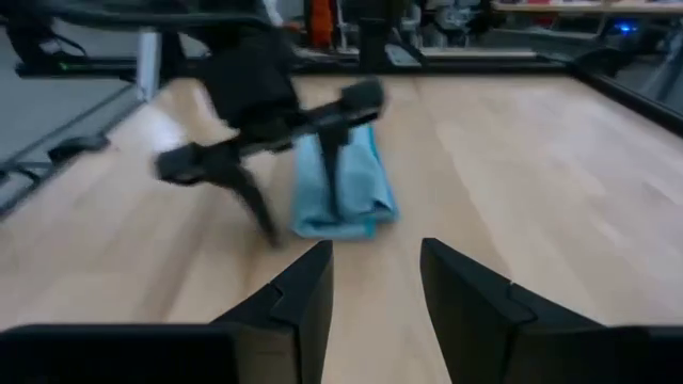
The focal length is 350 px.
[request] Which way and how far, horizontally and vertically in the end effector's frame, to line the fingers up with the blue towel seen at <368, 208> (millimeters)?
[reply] 10 mm to the right, then 56 mm down
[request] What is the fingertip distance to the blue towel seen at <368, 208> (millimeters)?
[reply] about 177 mm
